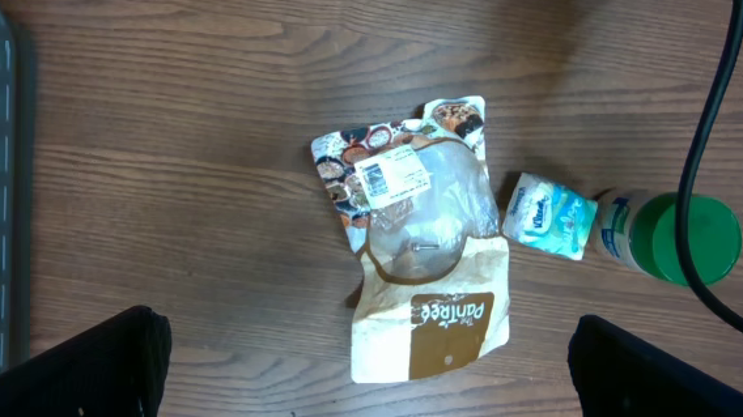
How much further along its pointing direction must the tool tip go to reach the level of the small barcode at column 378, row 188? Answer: ~8.3 in
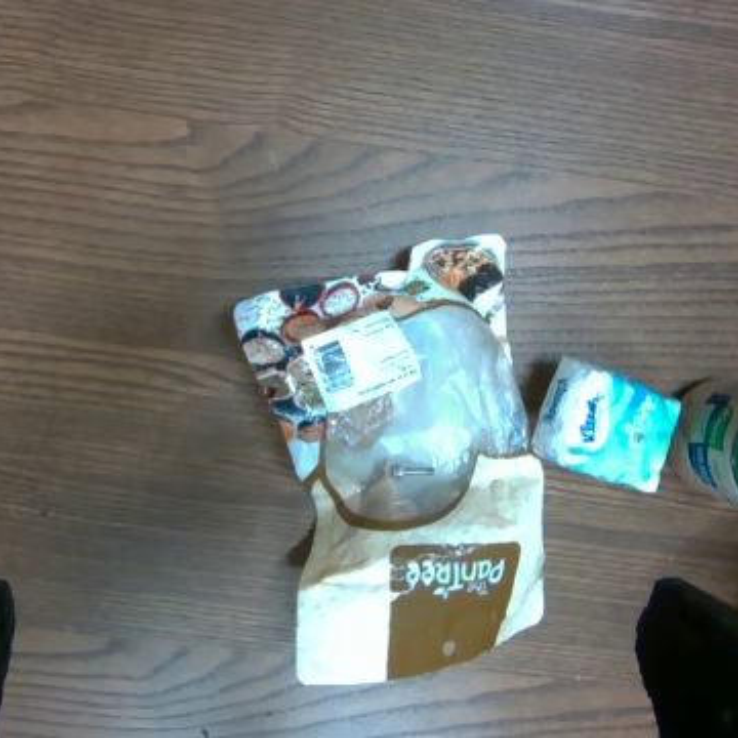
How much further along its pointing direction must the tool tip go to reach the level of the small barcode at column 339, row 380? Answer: ~8.3 in
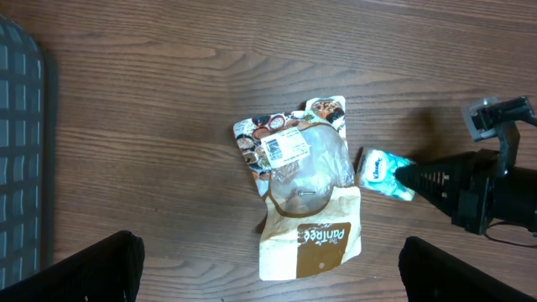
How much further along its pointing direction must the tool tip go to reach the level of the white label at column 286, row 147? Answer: ~8.5 in
